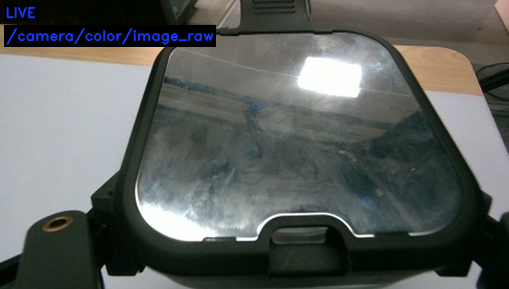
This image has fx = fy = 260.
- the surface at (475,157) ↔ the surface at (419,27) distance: 154.2 centimetres
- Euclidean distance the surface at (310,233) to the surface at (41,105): 28.3 centimetres
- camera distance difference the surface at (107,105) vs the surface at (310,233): 16.9 centimetres
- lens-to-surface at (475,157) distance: 16.5 centimetres
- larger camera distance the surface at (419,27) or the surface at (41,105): the surface at (419,27)
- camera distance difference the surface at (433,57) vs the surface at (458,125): 7.8 centimetres
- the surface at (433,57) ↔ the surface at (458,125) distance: 11.4 centimetres
